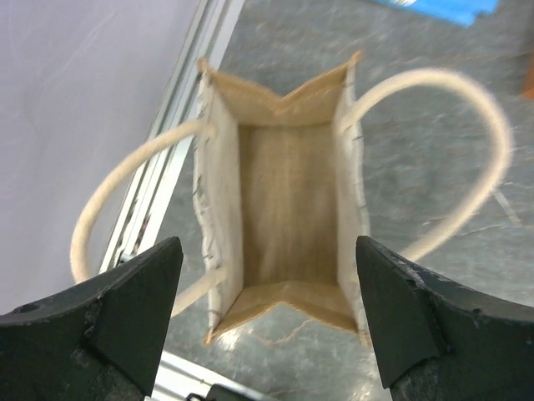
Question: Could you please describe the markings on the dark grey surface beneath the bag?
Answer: The surface has a mottled look, with lighter specks and patches scattered over it.

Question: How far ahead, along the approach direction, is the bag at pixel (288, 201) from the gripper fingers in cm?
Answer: 16.9 cm

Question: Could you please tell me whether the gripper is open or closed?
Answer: The gripper is open, with a gap between its two black fingers.

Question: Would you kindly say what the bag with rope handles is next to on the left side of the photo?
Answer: The bag is next to a smooth grey panel with a white, rail-like edge.

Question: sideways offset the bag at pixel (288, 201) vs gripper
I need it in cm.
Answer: 2.3 cm right

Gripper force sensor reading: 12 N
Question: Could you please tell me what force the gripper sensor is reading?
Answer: The gripper force sensor is reading 12 N.

